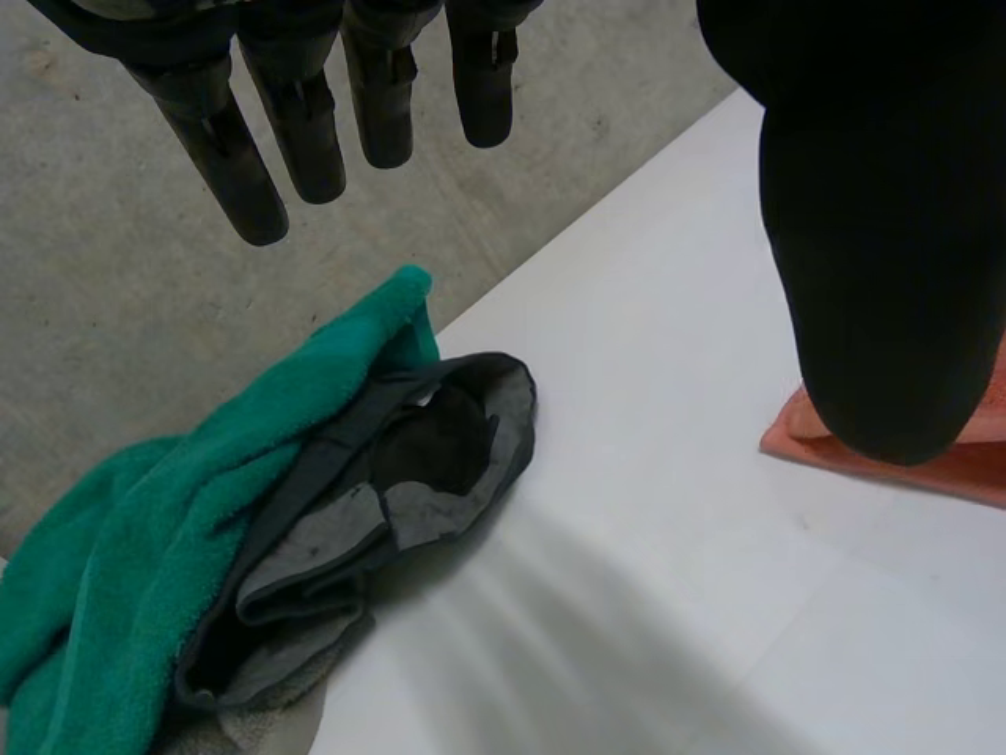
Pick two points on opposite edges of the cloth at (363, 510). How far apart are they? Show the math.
Real size ≈ 28.4 cm
Edge pixels: (178, 698), (513, 359)
Apparent size = √((513 - 178)² + (698 - 359)²) = 477 px
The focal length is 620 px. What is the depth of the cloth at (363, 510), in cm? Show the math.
Depth = focal length × real size / apparent size = 620 × 28.4 / 477 = 36.9 cm
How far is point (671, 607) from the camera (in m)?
0.25
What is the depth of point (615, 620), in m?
0.26
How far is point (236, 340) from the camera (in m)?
0.62
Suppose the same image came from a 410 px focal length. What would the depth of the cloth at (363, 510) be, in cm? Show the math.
Depth = focal length × real size / apparent size = 410 × 28.4 / 477 = 24.4 cm
